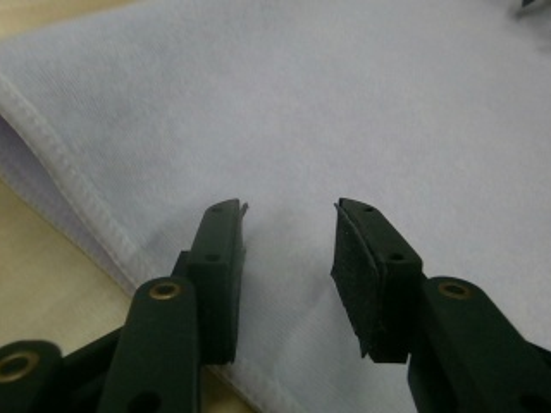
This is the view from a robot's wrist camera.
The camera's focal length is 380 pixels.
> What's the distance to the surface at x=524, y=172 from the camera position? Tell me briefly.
Close to 20.6 cm.
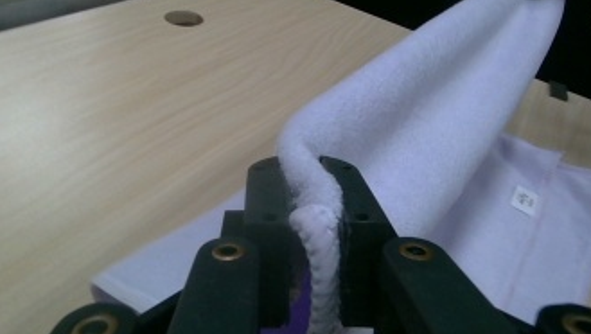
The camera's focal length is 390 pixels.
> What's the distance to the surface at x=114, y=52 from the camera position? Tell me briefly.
Close to 39.7 cm.
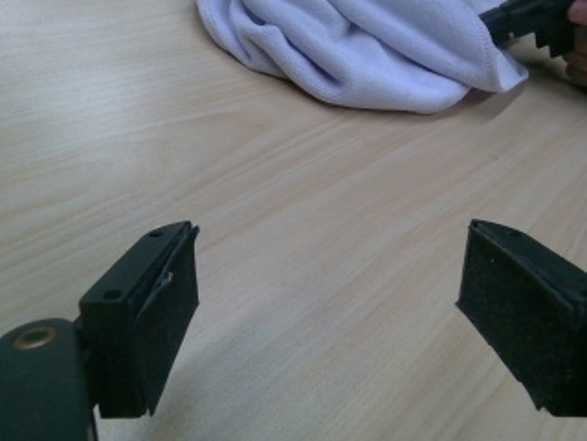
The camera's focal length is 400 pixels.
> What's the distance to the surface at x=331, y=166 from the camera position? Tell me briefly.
Close to 21.9 cm.
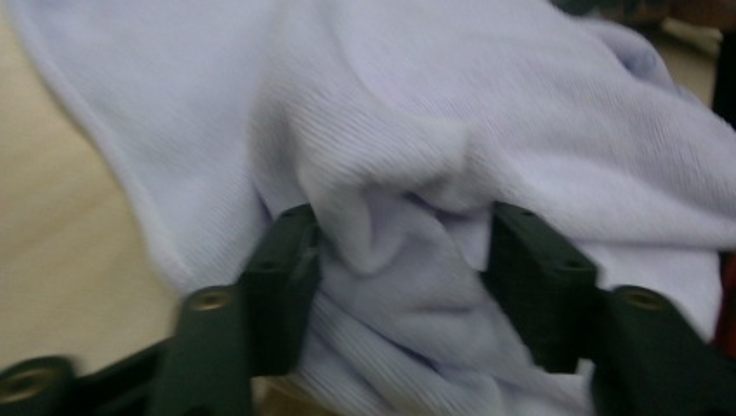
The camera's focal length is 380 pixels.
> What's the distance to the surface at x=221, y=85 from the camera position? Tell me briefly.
Close to 16.9 cm.
